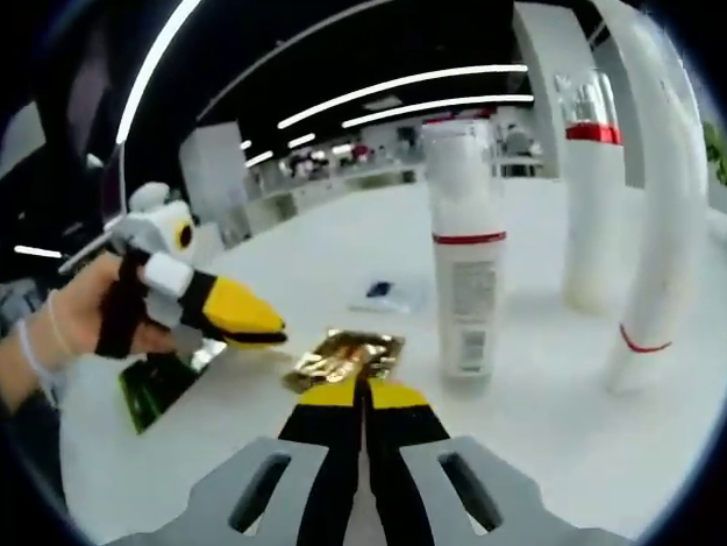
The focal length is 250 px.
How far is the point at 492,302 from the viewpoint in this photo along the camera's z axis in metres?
0.088

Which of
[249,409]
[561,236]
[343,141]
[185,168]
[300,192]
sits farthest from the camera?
[343,141]

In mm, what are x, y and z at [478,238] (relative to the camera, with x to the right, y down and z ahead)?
(40, -12, 80)

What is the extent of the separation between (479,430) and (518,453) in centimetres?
2.5

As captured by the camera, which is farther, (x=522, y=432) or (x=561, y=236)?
(x=561, y=236)

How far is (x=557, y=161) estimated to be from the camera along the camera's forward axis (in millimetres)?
1611

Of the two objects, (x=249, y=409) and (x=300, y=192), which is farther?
(x=300, y=192)

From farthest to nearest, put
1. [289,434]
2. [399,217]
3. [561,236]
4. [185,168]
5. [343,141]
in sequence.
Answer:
[343,141] → [185,168] → [399,217] → [561,236] → [289,434]

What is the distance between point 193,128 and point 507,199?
4.757m

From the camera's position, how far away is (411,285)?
23.4 cm

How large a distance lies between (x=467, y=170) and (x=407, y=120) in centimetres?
503.9

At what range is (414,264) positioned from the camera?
274 mm

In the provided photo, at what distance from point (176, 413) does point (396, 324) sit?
19.1cm

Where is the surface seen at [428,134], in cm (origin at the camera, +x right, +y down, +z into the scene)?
(2.3, -5.0, 7.7)

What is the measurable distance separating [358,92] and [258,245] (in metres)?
4.552

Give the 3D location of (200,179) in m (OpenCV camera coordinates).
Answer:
(-2.749, -1.570, 3.298)

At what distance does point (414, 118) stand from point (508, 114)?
1862 millimetres

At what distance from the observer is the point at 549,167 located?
1842 millimetres

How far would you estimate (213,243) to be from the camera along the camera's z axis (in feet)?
5.812

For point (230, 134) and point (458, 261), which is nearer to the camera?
point (458, 261)

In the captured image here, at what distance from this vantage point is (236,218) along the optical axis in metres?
3.736

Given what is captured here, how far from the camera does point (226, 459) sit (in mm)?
95

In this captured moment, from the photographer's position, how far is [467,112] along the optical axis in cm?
374.7
